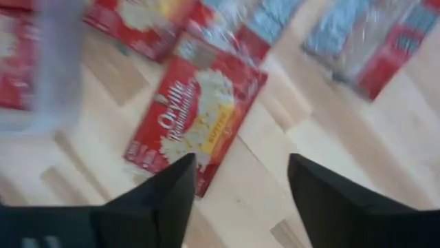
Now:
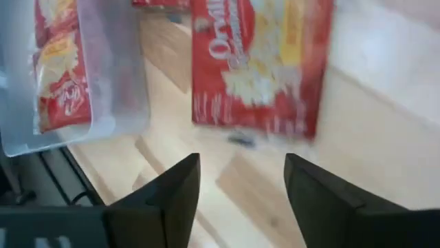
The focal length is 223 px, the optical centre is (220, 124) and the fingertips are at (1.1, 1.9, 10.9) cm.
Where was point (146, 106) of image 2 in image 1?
[78, 106]
